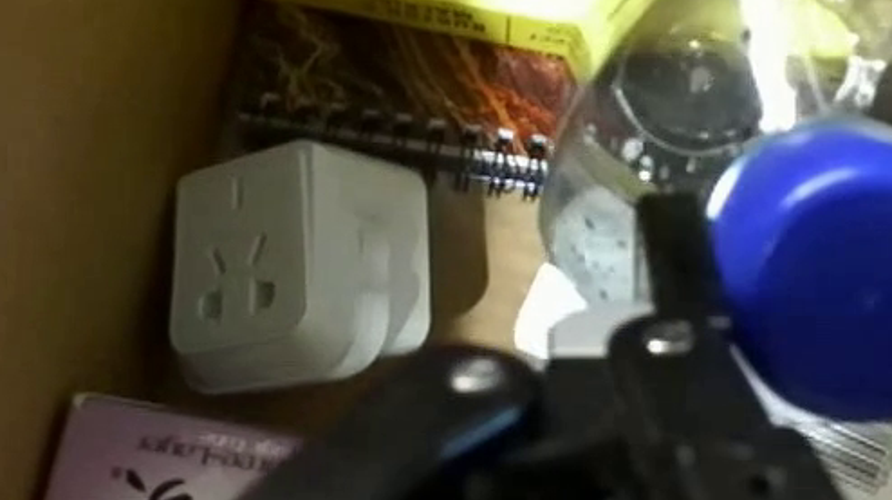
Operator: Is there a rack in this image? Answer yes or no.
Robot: No.
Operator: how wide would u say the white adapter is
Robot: 2.2 inches.
